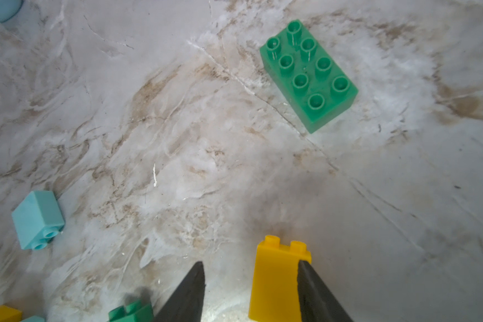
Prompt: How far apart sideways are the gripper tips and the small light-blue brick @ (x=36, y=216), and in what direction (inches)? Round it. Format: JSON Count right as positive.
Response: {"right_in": -8}

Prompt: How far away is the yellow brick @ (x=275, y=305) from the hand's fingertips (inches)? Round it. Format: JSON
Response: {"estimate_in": 1}

